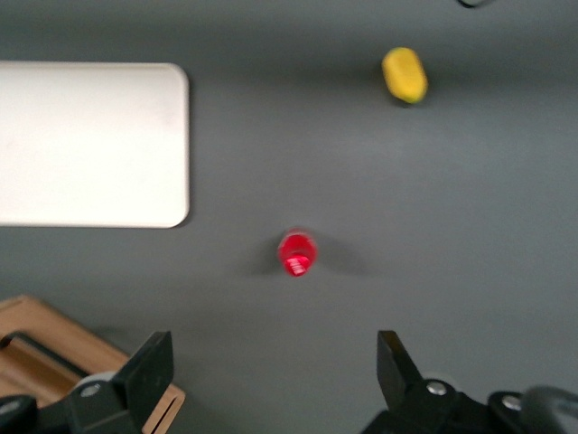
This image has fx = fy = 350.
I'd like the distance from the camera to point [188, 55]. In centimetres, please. 57.3
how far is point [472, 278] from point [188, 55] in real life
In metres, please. 0.617
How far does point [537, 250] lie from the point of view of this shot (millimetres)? 600
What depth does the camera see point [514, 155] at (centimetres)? 58.4
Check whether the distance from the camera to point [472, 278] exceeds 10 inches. Yes.
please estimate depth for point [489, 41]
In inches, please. 22.3
